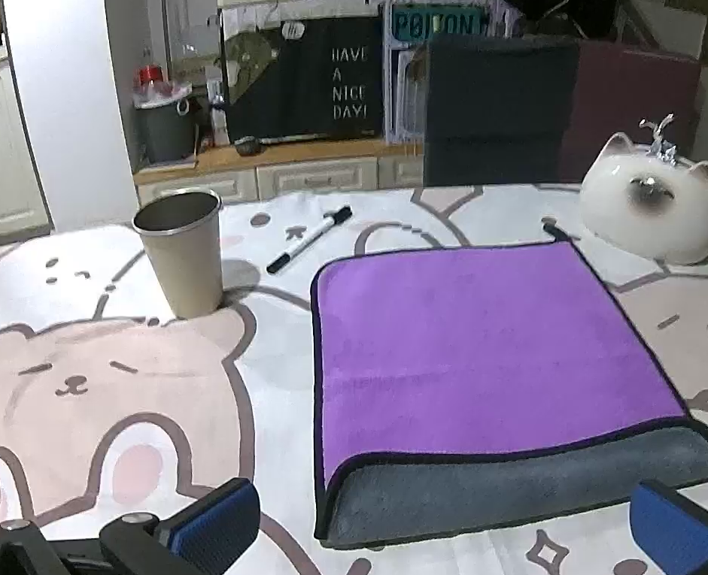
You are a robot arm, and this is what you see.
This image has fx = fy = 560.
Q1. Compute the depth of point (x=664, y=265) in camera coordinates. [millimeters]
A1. Roughly 566 mm from the viewpoint.

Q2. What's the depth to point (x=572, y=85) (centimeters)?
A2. I'd say 125.4 cm.

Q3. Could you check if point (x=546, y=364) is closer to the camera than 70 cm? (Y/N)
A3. Y.

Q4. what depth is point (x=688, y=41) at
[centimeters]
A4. Its depth is about 191.8 cm.

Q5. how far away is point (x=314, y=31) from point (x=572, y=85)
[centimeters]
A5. Looks like 110.1 cm.

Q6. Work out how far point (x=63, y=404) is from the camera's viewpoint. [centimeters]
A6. I'd say 44.1 cm.

